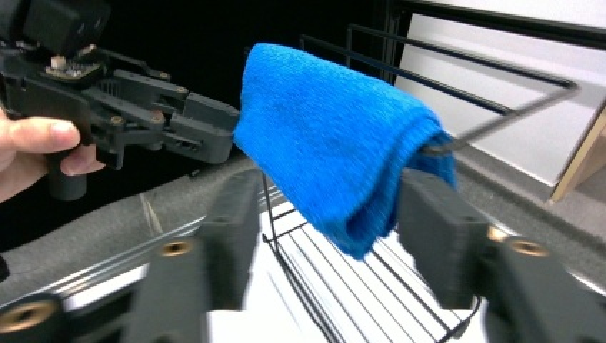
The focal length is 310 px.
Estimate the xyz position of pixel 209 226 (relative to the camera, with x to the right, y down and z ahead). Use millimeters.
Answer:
(-22, 13, 72)

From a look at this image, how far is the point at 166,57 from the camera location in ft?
3.411

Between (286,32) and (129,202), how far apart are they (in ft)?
3.218

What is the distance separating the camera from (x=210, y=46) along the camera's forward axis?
3.586 ft

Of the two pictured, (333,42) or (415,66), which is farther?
(415,66)

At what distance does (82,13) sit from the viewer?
169 mm

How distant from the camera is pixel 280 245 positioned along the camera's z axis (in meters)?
0.424

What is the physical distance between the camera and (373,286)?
14.45 inches

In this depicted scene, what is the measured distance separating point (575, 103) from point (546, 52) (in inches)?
7.71

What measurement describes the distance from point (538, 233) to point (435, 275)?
1.326 m

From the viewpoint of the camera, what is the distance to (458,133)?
1443 mm

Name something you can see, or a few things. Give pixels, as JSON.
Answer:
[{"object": "towel", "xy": [329, 143]}]

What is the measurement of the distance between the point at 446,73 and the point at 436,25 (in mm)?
210

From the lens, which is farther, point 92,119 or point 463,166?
point 463,166

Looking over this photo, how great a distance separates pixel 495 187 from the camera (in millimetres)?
1296

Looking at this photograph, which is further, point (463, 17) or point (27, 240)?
point (27, 240)

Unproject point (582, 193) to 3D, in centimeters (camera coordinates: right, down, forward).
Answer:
(112.5, 8.6, 123.4)

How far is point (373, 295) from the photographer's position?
35.9 centimetres
